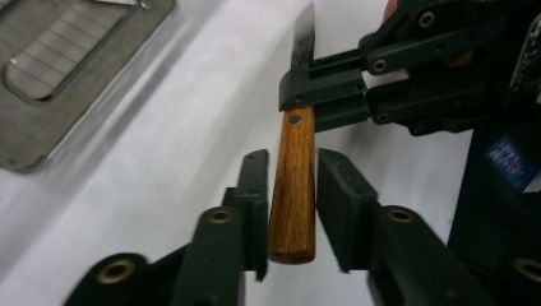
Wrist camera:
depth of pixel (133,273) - 5.5cm
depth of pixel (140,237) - 15.2cm
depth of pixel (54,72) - 16.7cm
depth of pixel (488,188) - 20.3cm
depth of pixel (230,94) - 18.6cm
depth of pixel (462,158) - 20.6cm
